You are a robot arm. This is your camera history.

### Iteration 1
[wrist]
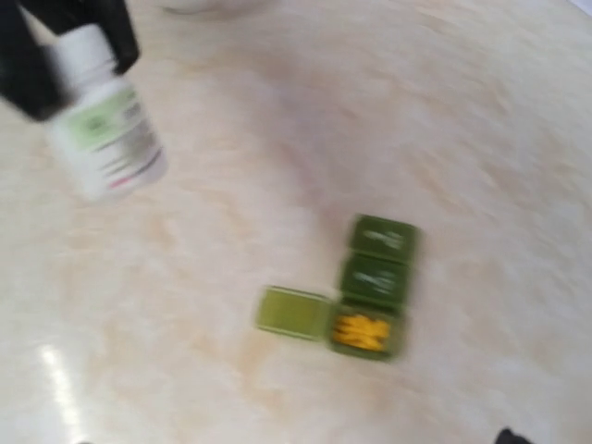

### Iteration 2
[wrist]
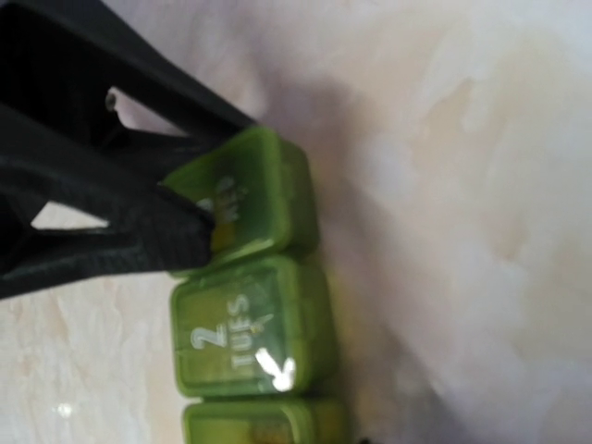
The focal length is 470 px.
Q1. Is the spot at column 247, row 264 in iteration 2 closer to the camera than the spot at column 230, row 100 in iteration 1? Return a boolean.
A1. true

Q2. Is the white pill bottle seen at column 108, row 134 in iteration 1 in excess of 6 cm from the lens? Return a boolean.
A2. true

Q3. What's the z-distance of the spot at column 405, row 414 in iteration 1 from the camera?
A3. 25.6 cm

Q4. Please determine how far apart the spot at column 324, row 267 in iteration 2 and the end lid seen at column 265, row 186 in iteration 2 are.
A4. 2.9 cm

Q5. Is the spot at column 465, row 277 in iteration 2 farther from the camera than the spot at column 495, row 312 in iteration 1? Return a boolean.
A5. false

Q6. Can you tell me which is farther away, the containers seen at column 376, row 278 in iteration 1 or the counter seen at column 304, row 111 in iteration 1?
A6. the counter

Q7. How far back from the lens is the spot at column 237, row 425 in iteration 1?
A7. 25.6 cm

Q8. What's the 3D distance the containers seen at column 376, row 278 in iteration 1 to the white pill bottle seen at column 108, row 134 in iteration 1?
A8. 19.1 cm

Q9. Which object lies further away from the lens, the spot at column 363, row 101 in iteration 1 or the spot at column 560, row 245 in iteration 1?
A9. the spot at column 363, row 101 in iteration 1

